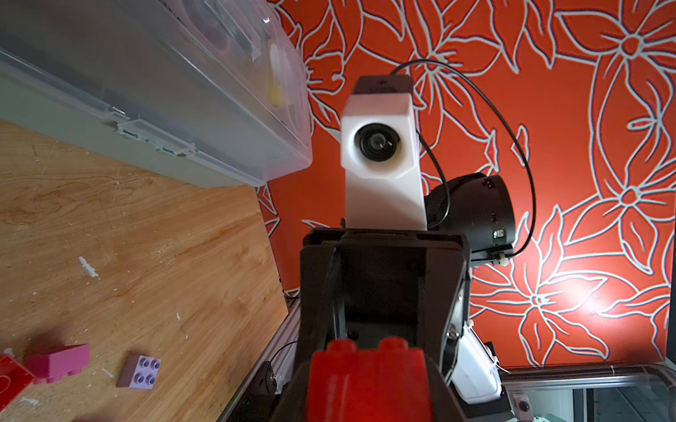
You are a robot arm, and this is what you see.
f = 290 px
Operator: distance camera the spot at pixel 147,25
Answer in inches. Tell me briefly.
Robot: About 8.7 in.
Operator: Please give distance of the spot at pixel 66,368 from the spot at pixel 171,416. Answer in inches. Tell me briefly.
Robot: My estimate is 7.0 in.
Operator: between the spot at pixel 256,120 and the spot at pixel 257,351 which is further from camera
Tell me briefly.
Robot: The spot at pixel 257,351, I'd say.
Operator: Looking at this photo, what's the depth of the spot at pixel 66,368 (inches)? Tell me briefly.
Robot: It's roughly 11.6 in from the lens.
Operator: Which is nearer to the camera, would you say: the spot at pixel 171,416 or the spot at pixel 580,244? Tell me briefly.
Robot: The closer one is the spot at pixel 171,416.
